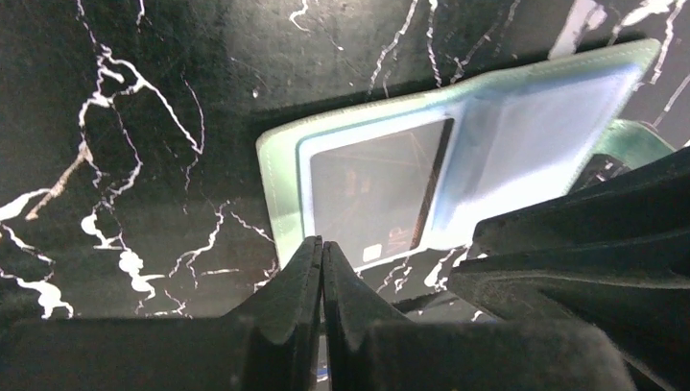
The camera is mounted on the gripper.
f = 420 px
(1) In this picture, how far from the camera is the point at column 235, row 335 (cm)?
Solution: approx. 3.3 centimeters
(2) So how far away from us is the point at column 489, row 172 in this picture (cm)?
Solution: approx. 17.9 centimeters
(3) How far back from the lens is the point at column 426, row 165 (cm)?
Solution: approx. 16.5 centimeters
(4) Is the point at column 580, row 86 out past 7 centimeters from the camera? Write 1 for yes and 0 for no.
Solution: 1
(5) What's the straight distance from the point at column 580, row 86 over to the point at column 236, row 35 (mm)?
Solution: approx. 128 millimeters
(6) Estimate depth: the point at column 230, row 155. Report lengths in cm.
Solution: approx. 13.5 centimeters
